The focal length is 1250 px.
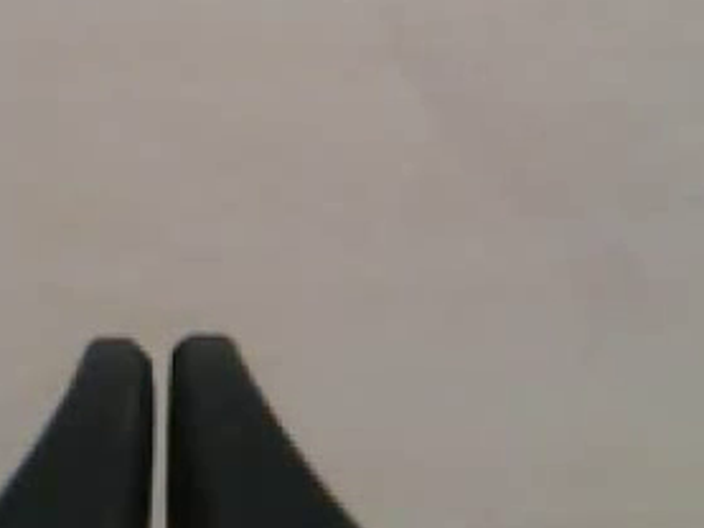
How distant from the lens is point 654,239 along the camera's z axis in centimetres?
40.1

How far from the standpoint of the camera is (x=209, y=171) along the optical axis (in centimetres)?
41.3

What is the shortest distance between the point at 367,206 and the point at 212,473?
31.4 cm

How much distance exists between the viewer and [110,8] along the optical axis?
1.585 feet

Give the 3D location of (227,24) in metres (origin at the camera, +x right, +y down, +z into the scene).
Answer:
(-0.047, -0.093, 0.479)

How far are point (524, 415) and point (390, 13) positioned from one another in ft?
0.65

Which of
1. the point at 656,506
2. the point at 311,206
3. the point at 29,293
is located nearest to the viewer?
the point at 656,506

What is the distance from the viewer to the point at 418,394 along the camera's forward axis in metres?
0.35

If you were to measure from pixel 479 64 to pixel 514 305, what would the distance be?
123 millimetres

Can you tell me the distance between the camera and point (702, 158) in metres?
0.43

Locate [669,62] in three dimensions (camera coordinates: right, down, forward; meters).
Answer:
(0.115, -0.074, 0.473)

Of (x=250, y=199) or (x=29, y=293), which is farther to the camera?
(x=250, y=199)

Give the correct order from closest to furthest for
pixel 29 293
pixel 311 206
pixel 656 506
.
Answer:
1. pixel 656 506
2. pixel 29 293
3. pixel 311 206

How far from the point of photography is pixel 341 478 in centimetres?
32.8

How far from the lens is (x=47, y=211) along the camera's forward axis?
393mm

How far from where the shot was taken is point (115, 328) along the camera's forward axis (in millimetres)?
360

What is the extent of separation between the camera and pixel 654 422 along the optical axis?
13.74 inches

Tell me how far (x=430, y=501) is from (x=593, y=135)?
0.16 m

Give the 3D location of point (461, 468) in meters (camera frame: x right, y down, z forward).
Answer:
(0.026, 0.050, 0.334)

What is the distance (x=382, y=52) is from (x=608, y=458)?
18.8cm

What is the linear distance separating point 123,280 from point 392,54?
0.15 metres
